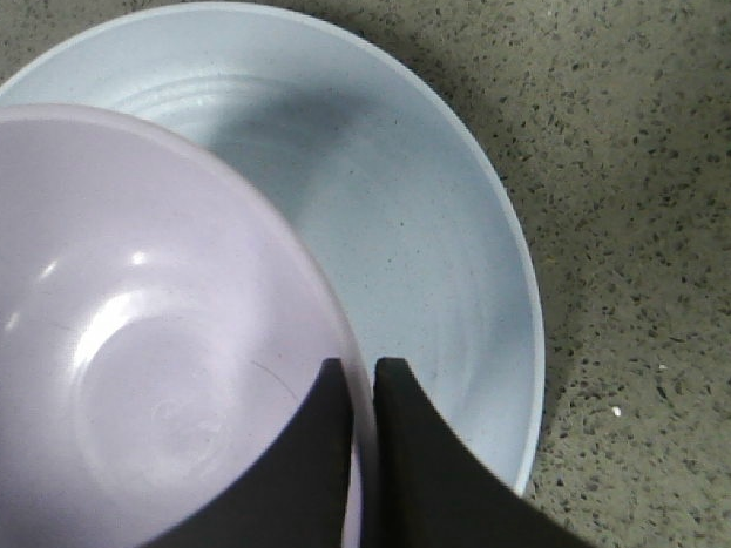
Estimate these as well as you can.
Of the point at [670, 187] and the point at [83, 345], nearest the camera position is the point at [83, 345].
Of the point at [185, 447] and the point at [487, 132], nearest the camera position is the point at [185, 447].
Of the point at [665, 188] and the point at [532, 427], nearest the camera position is the point at [532, 427].
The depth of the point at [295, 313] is 13.7cm.
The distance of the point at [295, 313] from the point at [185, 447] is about 5.4cm.
